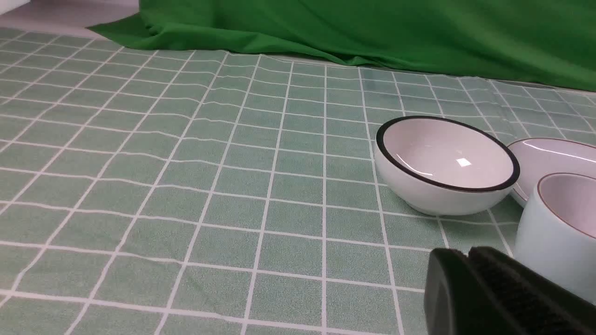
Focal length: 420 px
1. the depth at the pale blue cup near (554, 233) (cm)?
around 24.4 centimeters
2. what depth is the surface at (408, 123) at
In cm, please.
around 37.6 centimeters
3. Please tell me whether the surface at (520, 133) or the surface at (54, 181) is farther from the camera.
the surface at (520, 133)
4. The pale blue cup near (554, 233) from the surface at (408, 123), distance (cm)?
around 16.1 centimeters
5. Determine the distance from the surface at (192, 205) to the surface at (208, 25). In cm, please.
around 35.7 centimeters
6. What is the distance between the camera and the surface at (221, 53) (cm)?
around 59.2 centimeters
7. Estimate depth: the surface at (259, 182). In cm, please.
around 36.1 centimeters
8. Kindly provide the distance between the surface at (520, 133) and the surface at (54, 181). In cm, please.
around 47.8 centimeters
